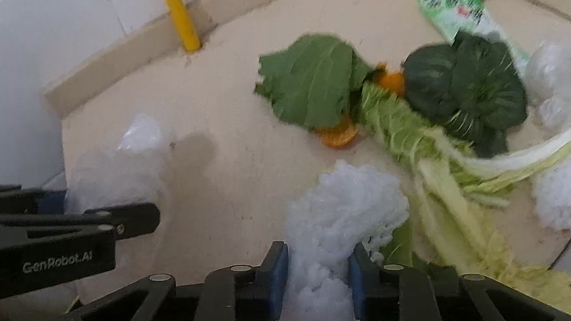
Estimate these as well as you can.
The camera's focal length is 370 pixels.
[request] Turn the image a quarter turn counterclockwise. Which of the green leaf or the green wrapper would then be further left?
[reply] the green wrapper
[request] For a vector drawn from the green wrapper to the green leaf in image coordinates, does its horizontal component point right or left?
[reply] left
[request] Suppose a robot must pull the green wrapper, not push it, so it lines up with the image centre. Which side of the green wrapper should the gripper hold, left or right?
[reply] left
